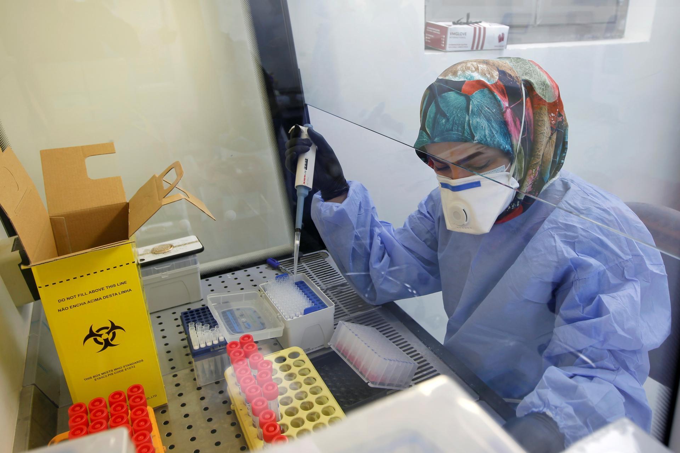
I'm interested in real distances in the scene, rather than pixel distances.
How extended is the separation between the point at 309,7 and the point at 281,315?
901 mm

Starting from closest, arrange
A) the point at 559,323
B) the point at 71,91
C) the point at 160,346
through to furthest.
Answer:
the point at 559,323, the point at 160,346, the point at 71,91

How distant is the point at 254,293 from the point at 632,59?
929 mm

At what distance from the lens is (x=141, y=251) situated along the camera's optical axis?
116 cm

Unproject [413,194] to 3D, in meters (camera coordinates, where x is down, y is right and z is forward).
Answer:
(-0.08, 0.18, 1.05)

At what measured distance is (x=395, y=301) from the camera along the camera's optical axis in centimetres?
105

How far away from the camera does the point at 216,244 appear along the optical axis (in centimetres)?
144

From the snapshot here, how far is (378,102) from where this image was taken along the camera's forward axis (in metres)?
1.02

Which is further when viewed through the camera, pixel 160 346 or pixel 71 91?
pixel 71 91

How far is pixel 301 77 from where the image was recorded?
134 centimetres

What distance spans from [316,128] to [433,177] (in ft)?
1.57

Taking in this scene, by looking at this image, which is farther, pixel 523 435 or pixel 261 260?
pixel 261 260

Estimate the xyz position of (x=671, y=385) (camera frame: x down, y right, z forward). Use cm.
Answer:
(25, 52, 68)

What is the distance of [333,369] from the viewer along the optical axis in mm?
838

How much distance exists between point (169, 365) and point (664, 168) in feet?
3.44

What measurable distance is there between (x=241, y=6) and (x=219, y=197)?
58 cm

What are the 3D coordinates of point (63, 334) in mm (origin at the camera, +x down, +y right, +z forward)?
(176, -449, 702)

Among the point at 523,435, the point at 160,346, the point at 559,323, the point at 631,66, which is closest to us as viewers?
the point at 523,435

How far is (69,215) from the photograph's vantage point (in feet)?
2.91

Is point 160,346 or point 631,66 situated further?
point 160,346

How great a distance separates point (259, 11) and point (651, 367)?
1.28 m

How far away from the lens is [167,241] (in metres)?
1.29

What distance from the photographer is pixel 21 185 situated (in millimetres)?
798
